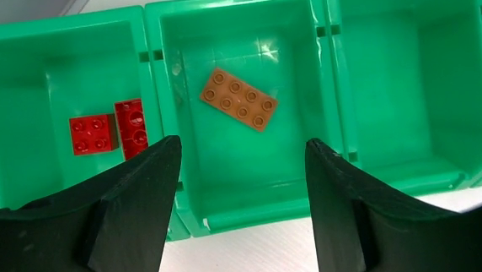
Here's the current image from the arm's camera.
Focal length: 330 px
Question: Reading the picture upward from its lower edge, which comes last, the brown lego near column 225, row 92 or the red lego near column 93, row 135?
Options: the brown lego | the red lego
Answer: the brown lego

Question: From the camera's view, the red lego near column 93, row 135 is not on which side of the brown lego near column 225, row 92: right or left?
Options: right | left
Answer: right

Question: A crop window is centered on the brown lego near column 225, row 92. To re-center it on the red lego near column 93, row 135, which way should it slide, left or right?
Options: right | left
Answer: left

